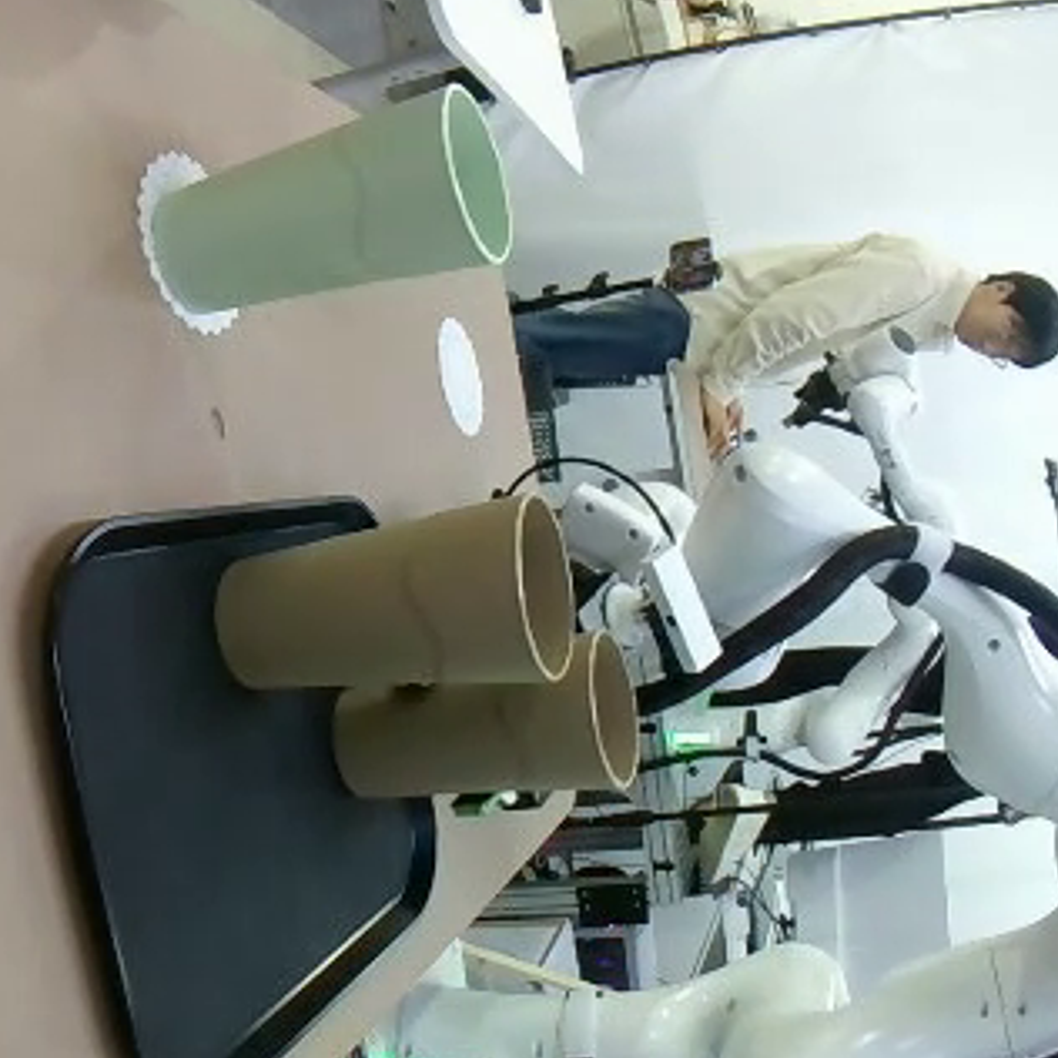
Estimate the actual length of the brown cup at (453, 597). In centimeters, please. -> roughly 16.8 cm
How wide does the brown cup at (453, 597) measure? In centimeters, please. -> roughly 7.3 cm
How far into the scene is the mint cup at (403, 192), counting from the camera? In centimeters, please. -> roughly 49.7 cm
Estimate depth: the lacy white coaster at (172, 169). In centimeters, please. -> roughly 56.8 cm
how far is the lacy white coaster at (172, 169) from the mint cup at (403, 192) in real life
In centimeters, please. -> roughly 14.8 cm
